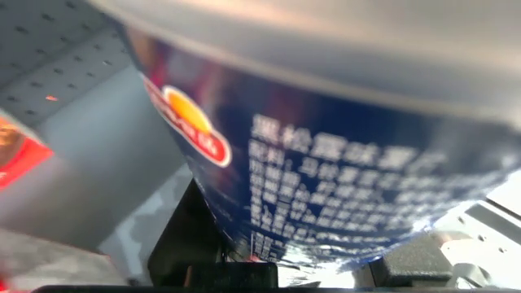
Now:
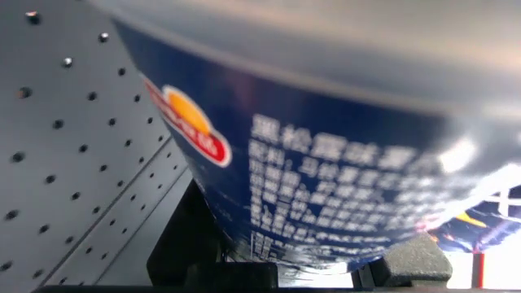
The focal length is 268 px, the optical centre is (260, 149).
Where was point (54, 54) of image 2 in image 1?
out of view
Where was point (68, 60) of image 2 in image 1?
out of view
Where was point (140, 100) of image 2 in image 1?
out of view
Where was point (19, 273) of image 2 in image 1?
[28, 35]
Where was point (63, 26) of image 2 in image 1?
out of view
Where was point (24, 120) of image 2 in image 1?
out of view
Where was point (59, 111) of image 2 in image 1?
out of view
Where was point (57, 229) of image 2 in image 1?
[55, 17]
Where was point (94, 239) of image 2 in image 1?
[82, 48]
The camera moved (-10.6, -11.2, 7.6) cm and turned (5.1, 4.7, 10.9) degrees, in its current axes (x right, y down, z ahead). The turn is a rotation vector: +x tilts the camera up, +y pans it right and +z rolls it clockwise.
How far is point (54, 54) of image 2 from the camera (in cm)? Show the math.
Match in image 1: out of view, so can't triangulate
Depth ~ 12.3 cm
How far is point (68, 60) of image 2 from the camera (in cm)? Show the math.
Match in image 1: out of view, so can't triangulate
Depth ~ 12.9 cm
